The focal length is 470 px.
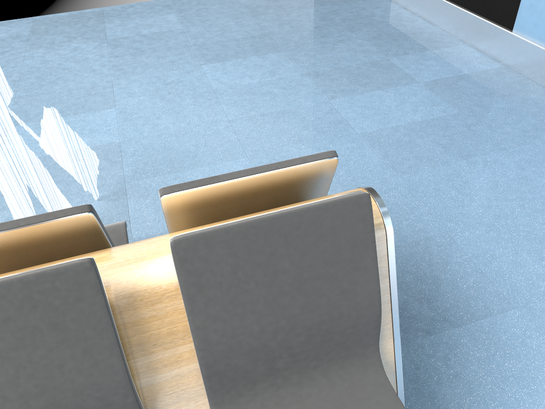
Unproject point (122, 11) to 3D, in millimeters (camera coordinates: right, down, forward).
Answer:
(-1656, -2119, 5198)

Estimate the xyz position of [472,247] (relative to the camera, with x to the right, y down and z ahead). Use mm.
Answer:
(940, 203, 2214)

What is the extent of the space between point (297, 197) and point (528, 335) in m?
1.15

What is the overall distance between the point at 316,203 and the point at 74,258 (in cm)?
62

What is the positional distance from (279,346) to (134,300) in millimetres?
377

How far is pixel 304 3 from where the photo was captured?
512 cm

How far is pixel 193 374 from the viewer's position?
1.23 meters

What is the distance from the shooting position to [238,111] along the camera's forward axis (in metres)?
3.34

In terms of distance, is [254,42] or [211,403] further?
[254,42]

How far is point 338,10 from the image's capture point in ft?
16.1

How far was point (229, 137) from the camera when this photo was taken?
3.08m

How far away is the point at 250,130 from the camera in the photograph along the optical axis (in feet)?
10.3

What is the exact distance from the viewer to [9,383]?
3.38 feet

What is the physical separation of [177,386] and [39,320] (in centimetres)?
40

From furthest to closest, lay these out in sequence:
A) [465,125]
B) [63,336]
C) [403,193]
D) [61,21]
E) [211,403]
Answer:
1. [61,21]
2. [465,125]
3. [403,193]
4. [211,403]
5. [63,336]

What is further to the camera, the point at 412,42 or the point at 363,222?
the point at 412,42

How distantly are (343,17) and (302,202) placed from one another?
12.9ft

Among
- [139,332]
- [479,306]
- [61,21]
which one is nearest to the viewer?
[139,332]

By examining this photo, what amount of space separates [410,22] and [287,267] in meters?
4.11

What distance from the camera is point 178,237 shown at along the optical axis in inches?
41.5

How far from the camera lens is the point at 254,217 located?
1.10 meters

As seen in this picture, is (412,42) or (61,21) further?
(61,21)

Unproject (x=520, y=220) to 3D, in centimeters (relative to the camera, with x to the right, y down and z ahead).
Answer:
(123, 8, 235)
